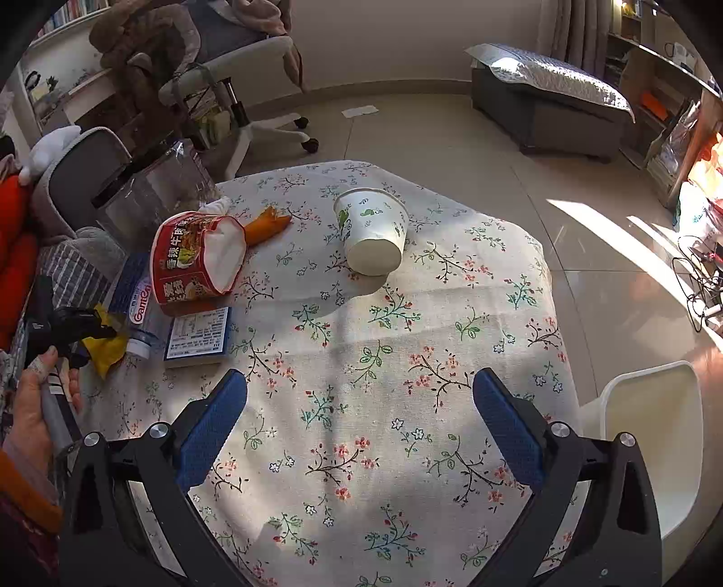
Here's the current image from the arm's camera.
I wonder if the surface at 512,370 is further away from the camera than the red instant-noodle cup near 194,262. (yes/no) No.
Seen from the camera, which is farther off, the surface at 482,76 or the plastic bottle near 139,311? The surface at 482,76.
So is the surface at 474,233 further from the camera than 5in, would you say? (yes/no) Yes.
When you look at this photo, can you tell me which of the two, the surface at 304,290 or the surface at 240,107, is positioned farther away from the camera that took it? The surface at 240,107.
